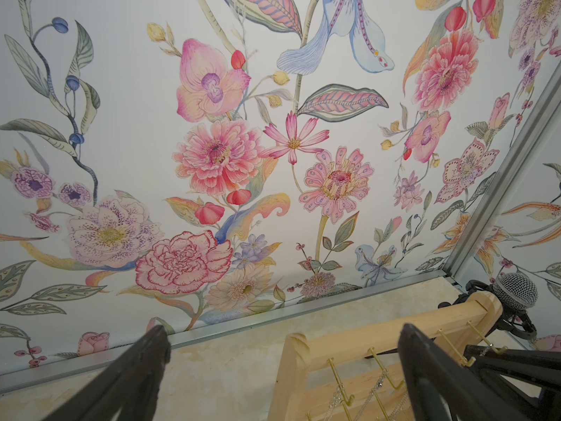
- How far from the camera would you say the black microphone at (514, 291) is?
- about 353 mm
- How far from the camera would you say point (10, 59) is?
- about 232 mm
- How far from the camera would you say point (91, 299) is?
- about 391 mm
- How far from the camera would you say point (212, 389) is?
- about 401 mm
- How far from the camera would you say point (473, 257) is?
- about 688 mm
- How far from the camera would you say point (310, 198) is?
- about 424 mm
